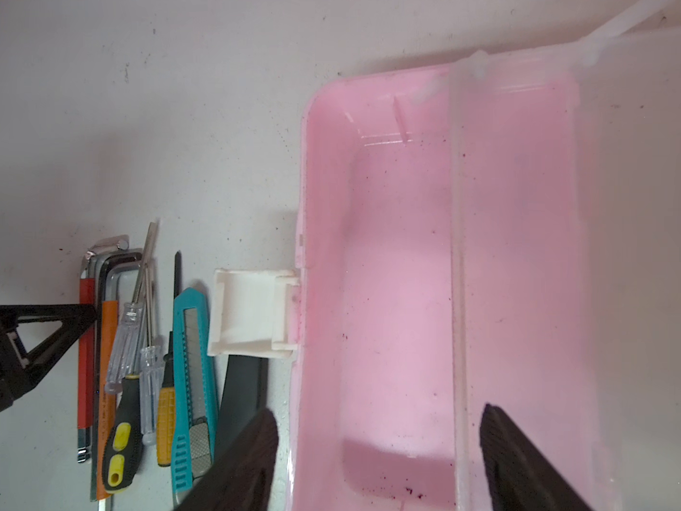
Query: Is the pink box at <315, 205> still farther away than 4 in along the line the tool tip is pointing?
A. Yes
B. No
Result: A
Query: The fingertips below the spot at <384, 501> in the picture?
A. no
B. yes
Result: A
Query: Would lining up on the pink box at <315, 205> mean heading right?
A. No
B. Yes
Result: A
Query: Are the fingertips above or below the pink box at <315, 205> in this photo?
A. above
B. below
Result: B
